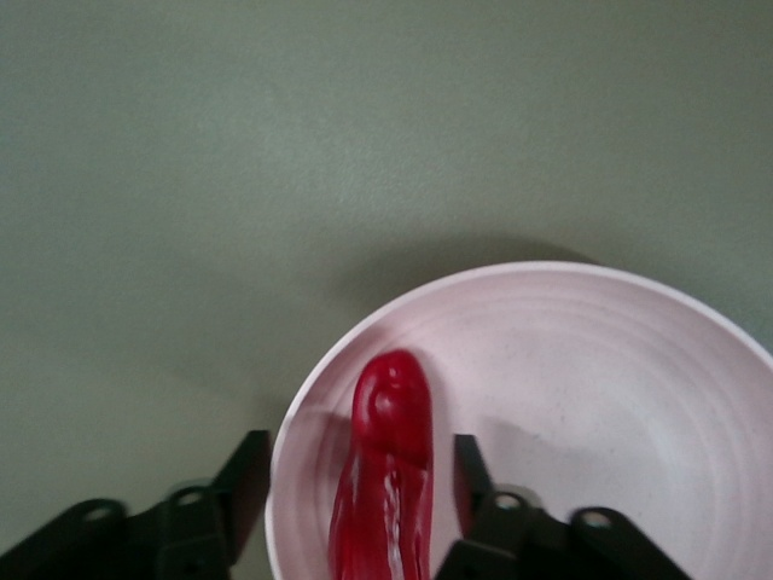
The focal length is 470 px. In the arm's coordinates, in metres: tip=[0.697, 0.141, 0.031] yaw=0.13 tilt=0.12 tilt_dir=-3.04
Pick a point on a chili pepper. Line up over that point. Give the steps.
Chili pepper: pixel (387, 464)
Going straight down, the gripper lands at: (360, 472)
Offset right in the image ≈ 0.010 m
Offset up in the image ≈ 0.004 m
Image right, in the arm's axes = (cos(yaw), sin(yaw)) = (cos(0.13), sin(0.13)) = (0.992, 0.130)
Image up, in the arm's axes = (-sin(yaw), cos(yaw)) = (-0.130, 0.992)
Move = offset right * image right + offset up * image up = 0.010 * (0.992, 0.130) + 0.004 * (-0.130, 0.992) = (0.009, 0.005) m
New position = tip + move = (0.697, 0.141) + (0.009, 0.005) = (0.706, 0.146) m
Distance to move = sqrt(0.009^2 + 0.005^2) = 0.010 m
Lined up before the move (within 0.02 m)? 0.010 < 0.02, so yes
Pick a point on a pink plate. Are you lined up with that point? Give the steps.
Pink plate: pixel (604, 400)
Going straight down, the gripper lands at: (360, 472)
Offset right in the image ≈ 0.089 m
Offset up in the image ≈ 0.021 m
Image right, in the arm's axes = (cos(yaw), sin(yaw)) = (cos(0.13), sin(0.13)) = (0.992, 0.130)
Image up, in the arm's axes = (-sin(yaw), cos(yaw)) = (-0.130, 0.992)
Move = offset right * image right + offset up * image up = 0.089 * (0.992, 0.130) + 0.021 * (-0.130, 0.992) = (0.086, 0.032) m
New position = tip + move = (0.697, 0.141) + (0.086, 0.032) = (0.783, 0.173) m
Distance to move = sqrt(0.086^2 + 0.032^2) = 0.092 m
Lined up (within 0.02 m)? 0.092 >= 0.02, so no
